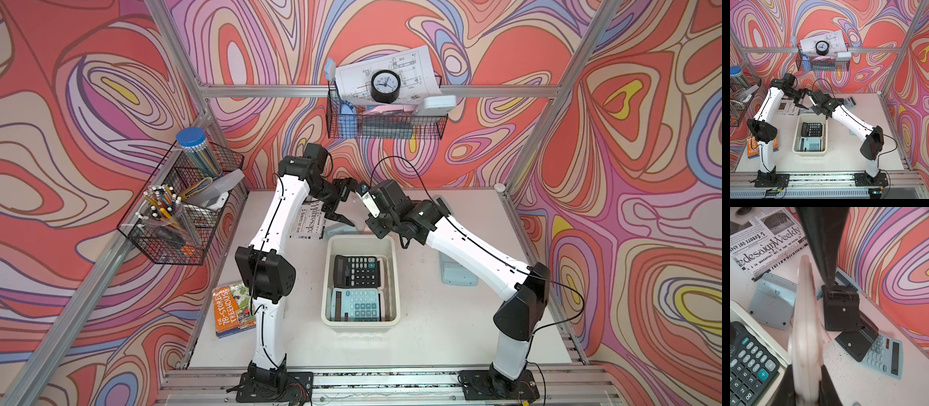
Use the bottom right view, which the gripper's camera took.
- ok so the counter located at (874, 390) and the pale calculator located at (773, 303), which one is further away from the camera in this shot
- the counter
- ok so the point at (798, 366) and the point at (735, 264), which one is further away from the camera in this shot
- the point at (735, 264)
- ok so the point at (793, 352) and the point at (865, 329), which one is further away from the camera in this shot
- the point at (865, 329)
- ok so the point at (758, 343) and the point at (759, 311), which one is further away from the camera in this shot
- the point at (759, 311)
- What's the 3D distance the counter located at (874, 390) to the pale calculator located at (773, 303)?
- 40.3 centimeters
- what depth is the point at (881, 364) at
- 41.9 centimeters
